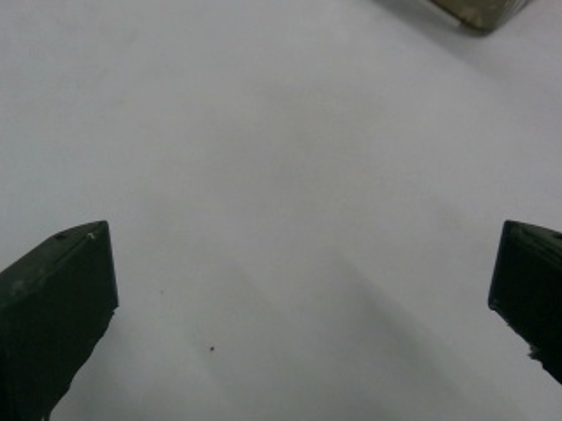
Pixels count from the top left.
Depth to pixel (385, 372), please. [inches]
around 4.8 in
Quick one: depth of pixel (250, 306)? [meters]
around 0.126 m
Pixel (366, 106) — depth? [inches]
around 6.5 in
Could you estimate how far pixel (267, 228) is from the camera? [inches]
around 5.4 in
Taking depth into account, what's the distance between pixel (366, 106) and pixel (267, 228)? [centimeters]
around 7.2 cm
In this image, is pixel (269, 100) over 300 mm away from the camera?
no
